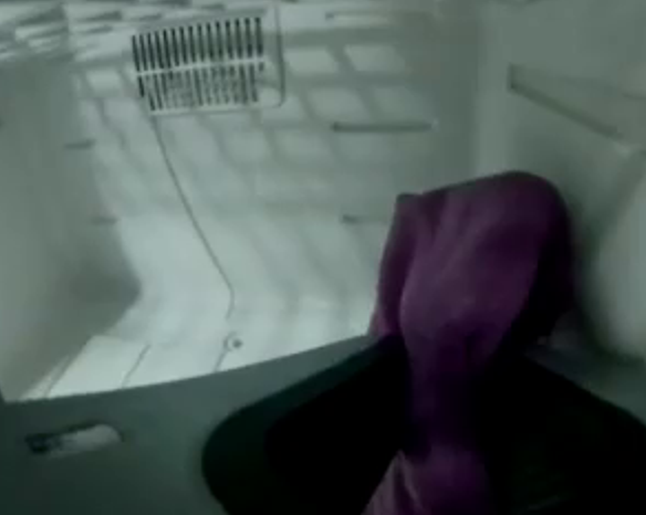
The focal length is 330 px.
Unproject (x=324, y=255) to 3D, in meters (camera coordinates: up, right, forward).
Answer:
(0.001, 0.001, 0.237)

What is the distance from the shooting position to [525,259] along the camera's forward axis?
8.5 cm

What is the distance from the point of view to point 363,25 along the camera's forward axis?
143 mm

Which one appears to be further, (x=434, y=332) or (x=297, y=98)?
(x=297, y=98)

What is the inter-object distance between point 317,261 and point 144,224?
13.3 cm

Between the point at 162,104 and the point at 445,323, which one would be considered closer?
the point at 445,323

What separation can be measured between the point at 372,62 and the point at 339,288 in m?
0.157

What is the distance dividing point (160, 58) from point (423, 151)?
0.541 ft

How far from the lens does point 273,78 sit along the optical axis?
0.172 metres

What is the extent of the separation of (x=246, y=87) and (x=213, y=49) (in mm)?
28

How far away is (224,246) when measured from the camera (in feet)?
0.829

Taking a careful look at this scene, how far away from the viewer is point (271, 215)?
0.745 feet

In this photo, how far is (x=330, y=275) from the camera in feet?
0.808

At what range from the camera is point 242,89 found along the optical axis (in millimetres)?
180

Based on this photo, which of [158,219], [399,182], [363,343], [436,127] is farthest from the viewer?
[158,219]

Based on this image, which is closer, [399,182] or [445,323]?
[445,323]

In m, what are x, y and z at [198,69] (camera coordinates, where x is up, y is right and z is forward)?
(0.101, -0.078, 0.178)

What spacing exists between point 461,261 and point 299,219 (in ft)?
0.468

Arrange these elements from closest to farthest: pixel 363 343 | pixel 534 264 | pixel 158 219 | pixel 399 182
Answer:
pixel 534 264, pixel 363 343, pixel 399 182, pixel 158 219

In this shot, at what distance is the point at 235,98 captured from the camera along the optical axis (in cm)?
18.4

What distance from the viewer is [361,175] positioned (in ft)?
0.639

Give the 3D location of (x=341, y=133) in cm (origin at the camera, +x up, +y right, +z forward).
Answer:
(6.9, 0.8, 18.2)

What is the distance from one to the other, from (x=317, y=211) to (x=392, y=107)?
0.269 ft
